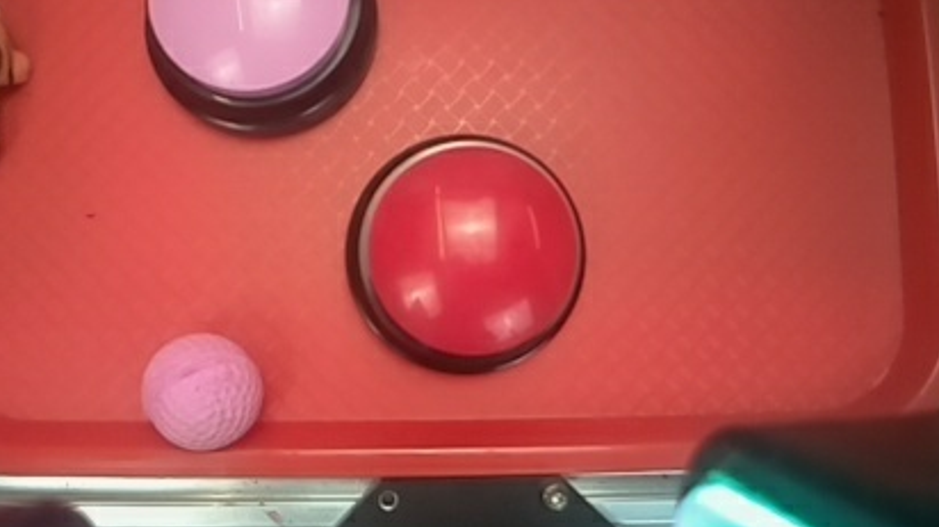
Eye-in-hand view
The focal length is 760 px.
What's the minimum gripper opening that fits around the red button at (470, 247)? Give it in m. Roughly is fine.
I'd put it at 0.08 m.
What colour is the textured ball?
The ball is pink.
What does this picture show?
It shows a red tray holding a red dome-shaped button, a pink button with a black base and a pink textured ball, with parts of a metal frame and a shiny teal object along the bottom edge.
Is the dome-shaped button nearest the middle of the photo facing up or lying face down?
It is facing up, with its domed top showing.
